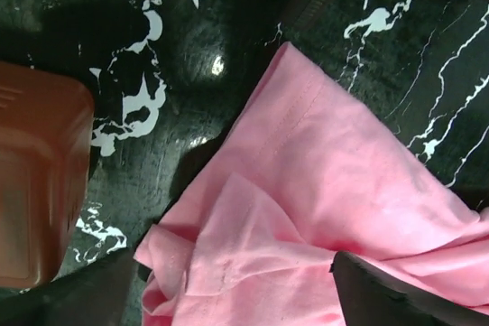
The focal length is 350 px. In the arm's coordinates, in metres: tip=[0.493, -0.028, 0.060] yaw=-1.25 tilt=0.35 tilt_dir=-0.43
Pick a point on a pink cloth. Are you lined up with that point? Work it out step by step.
Pink cloth: at (308, 181)
Going straight down, the gripper lands at: (232, 248)
Offset right in the image ≈ 0.040 m
Offset up in the image ≈ 0.018 m
Image right, in the arm's axes = (cos(yaw), sin(yaw)) = (cos(-1.25), sin(-1.25)) = (0.315, -0.949)
Image up, in the arm's axes = (-sin(yaw), cos(yaw)) = (0.949, 0.315)
Move = offset right × image right + offset up × image up = 0.040 × (0.315, -0.949) + 0.018 × (0.949, 0.315) = (0.030, -0.032) m
Goal = tip + move = (0.493, -0.028) + (0.030, -0.032) = (0.523, -0.060) m
Length of the move = √(0.030² + (-0.032)²) = 0.044 m
Lined up (within 0.02 m)? 0.044 ≥ 0.02, so no
